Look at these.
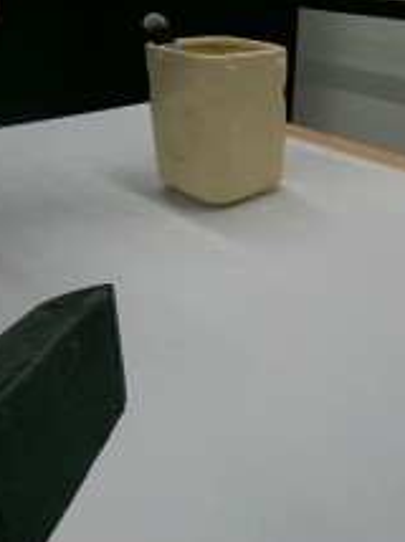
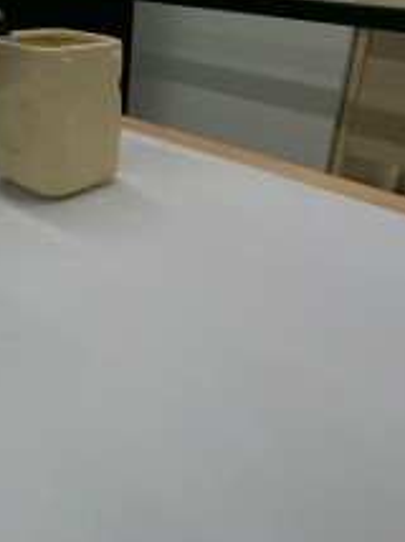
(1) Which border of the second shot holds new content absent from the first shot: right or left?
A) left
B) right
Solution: B) right
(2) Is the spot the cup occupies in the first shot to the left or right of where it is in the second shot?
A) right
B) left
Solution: A) right
